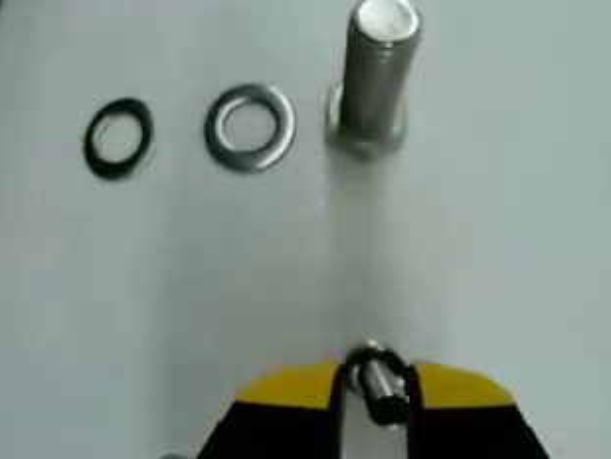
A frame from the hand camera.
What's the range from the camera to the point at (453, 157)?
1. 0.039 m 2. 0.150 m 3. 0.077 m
2
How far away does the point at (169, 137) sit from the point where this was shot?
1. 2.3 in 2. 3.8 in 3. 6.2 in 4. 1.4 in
3
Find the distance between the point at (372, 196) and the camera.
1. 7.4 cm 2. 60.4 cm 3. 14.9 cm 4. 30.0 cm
3
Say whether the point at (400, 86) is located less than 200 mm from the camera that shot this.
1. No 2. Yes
2
